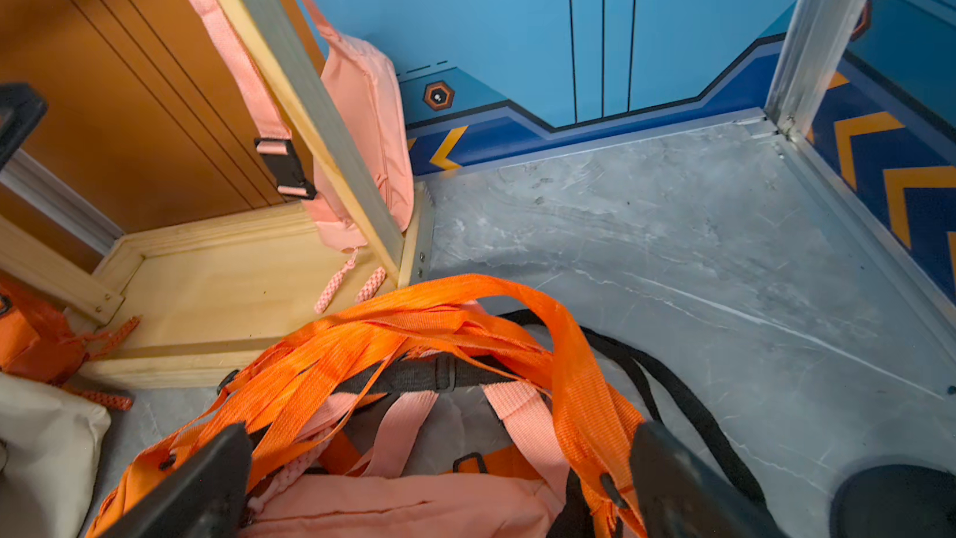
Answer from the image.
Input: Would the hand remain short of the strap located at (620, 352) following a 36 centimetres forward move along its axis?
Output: No.
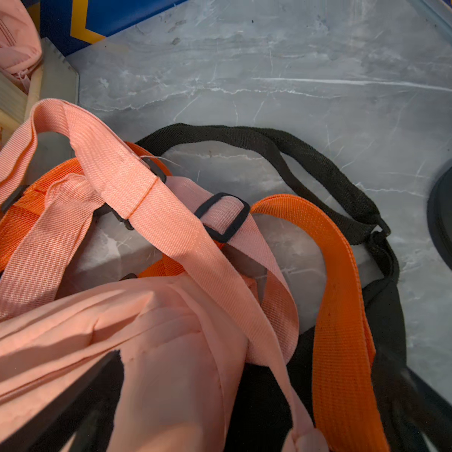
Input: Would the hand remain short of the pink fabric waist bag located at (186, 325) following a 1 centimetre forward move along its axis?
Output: Yes.
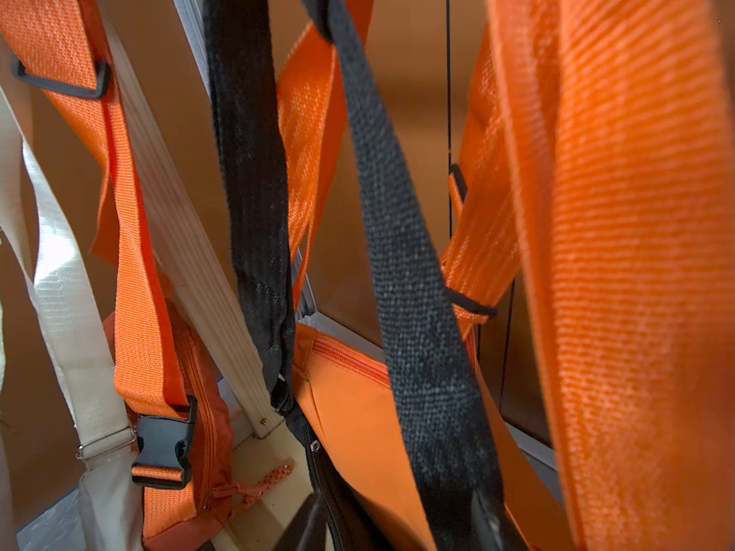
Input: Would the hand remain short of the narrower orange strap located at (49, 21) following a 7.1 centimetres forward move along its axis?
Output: Yes.
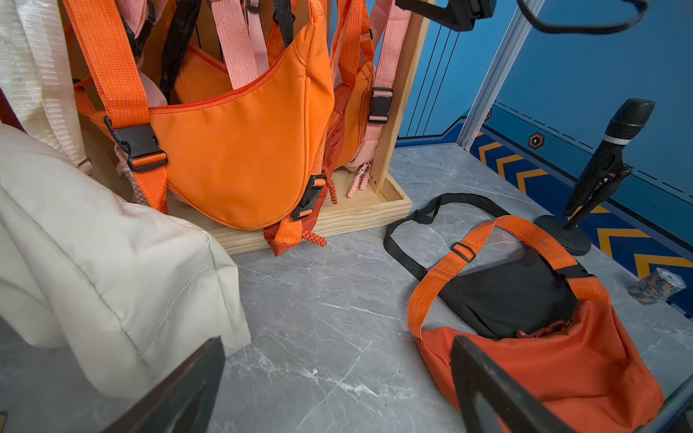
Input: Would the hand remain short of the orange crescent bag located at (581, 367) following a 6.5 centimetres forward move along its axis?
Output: Yes.
